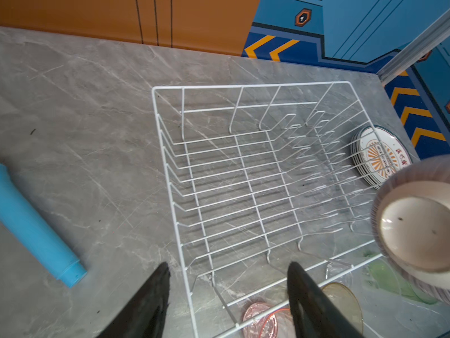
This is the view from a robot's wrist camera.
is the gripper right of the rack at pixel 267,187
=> No.
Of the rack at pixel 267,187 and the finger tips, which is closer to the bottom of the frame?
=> The finger tips are nearer the bottom of the frame than the rack at pixel 267,187.
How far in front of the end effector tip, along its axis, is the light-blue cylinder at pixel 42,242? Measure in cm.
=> Roughly 13.3 centimetres ahead of the tips.
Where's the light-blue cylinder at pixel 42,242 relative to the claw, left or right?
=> Left, judging by the image.
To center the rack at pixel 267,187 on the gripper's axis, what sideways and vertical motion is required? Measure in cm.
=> Shift 8.8 centimetres right and 14.0 centimetres down.
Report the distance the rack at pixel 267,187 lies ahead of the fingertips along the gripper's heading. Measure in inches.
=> About 11.6 inches.
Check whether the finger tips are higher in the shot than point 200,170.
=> No.
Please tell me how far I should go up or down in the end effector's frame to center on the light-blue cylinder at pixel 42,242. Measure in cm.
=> It's 12.0 centimetres down.
